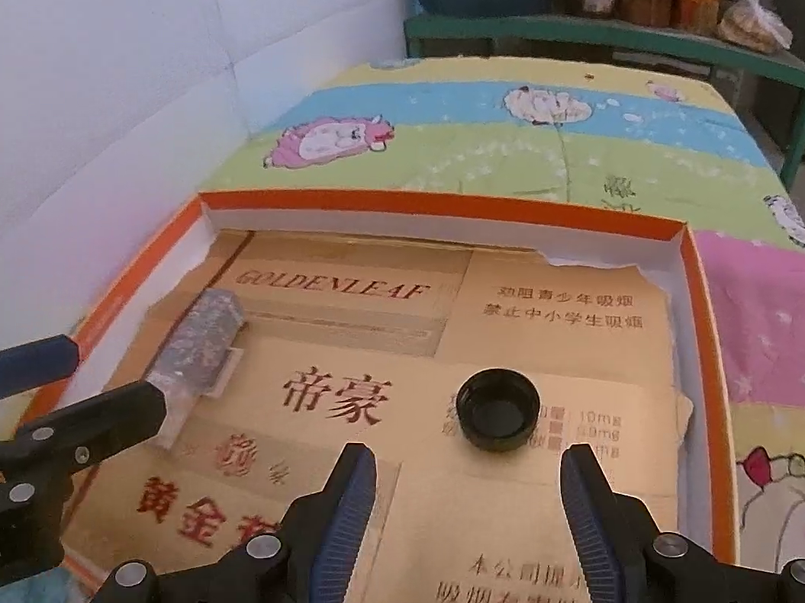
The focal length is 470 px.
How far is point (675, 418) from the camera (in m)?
0.173
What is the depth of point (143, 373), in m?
0.204
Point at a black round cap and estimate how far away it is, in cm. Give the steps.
Location: (497, 408)
Edges: (497, 368), (497, 453)
Size in the image = 453 − 368 = 85 px
Physical size ≈ 3.2 cm
Distance from the camera = focal length × physical size / size in the image = 470 × 3.2 / 85 = 17.7 cm
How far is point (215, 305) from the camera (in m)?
0.203
